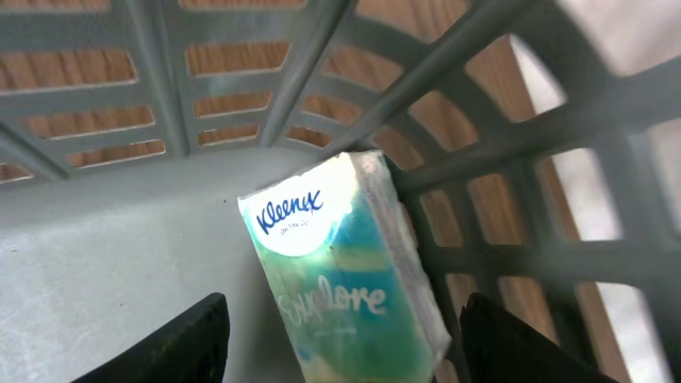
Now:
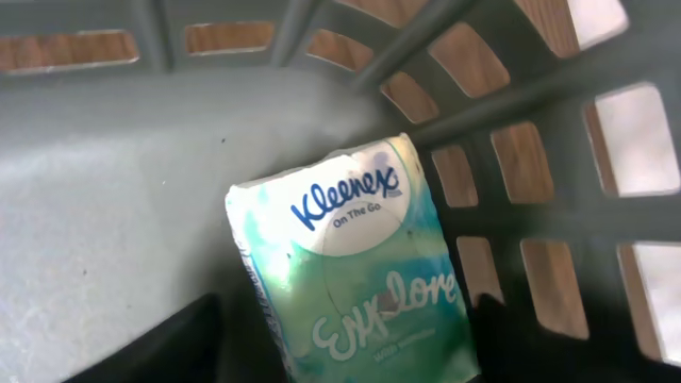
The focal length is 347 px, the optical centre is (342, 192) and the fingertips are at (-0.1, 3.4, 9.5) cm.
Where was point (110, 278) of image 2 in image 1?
[139, 308]
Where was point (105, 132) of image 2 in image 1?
[139, 200]
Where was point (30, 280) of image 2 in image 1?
[82, 311]
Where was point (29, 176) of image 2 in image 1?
[85, 234]
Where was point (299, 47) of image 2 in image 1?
[280, 134]
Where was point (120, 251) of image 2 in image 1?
[148, 288]
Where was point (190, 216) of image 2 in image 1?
[201, 259]
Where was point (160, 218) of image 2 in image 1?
[177, 261]
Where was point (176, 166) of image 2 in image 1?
[190, 221]
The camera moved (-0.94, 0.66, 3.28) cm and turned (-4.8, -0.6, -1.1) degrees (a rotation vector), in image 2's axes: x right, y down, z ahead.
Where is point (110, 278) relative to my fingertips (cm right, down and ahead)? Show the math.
In image 1: (139, 308)
Lens distortion: small
Without the rotation = (139, 308) rotated by (4.8, 0.6, 1.1) degrees = (147, 272)
Disparity in x = 147 − 110 = 37 px
Pixels from centre = 147 − 342 = -195 px
Depth = (focal length × move right − pixels from centre × move ahead) / disparity = (347 × (-0.94) − (-195) × 3.28) / 37 = (-326.18 − (-639.6)) / 37 = 313.42 / 37 = 8.5 cm
Right of the camera = (x − centre x) × depth / focal length = (110 − 342) × 8.5 / 347 = -5.7 cm
Down from the camera = (y − centre y) × depth / focal length = (278 − 192) × 8.5 / 347 = 2.1 cm
From the fingertips = (right, down, depth) − fingertips = (-5.7, 2.1, 8.5) − (-0.1, 3.4, 9.5) = (-5.6, -1.3, -1.0) cm
Would the fingertips close on that exact spot? no
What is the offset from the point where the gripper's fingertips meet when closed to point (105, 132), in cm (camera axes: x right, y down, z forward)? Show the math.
In image 1: (139, 200)
Lens distortion: small
Without the rotation = (139, 200) rotated by (4.8, 0.6, 1.1) degrees = (144, 167)
Disparity in x = 144 − 105 = 39 px
Pixels from centre = 144 − 342 = -198 px
Depth = (focal length × move right − pixels from centre × move ahead) / disparity = (347 × (-0.94) − (-198) × 3.28) / 39 = (-326.18 − (-649.44)) / 39 = 323.26 / 39 = 8.3 cm
Right of the camera = (x − centre x) × depth / focal length = (105 − 342) × 8.3 / 347 = -5.7 cm
Down from the camera = (y − centre y) × depth / focal length = (132 − 192) × 8.3 / 347 = -1.4 cm
From the fingertips = (right, down, depth) − fingertips = (-5.7, -1.4, 8.3) − (-0.1, 3.4, 9.5) = (-5.6, -4.8, -1.2) cm
Would the fingertips close on that exact spot? no
